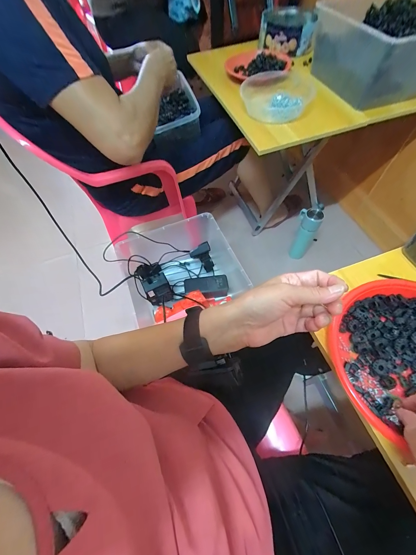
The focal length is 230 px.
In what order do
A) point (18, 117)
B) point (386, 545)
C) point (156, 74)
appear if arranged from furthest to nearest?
point (156, 74), point (18, 117), point (386, 545)

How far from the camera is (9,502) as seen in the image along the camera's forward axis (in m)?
0.148

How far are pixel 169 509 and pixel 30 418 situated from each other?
0.145m

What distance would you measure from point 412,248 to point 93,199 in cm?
81.7

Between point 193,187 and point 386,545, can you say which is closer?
point 386,545

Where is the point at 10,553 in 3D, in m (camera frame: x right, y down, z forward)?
(-0.114, 0.160, 0.135)

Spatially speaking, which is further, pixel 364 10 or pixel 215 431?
pixel 364 10

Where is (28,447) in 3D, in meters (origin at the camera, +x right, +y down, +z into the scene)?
(-0.128, 0.121, 0.166)

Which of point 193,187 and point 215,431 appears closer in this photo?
point 215,431

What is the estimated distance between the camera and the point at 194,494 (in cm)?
23.0

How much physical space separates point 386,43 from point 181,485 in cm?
88.7

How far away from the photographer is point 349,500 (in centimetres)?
34.3

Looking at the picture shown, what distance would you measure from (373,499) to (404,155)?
1.011 metres

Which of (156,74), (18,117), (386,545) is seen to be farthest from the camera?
(156,74)

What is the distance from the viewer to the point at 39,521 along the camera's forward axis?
0.502ft

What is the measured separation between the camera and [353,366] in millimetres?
337

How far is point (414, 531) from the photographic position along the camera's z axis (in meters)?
0.312

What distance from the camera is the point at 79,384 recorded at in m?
0.211

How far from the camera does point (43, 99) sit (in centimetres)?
38.2

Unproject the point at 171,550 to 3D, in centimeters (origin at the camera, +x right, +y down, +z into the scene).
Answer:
(-3.0, 22.0, 18.8)

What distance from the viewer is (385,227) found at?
1003 mm

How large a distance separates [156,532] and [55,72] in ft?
1.889

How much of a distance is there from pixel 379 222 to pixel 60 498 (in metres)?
1.266
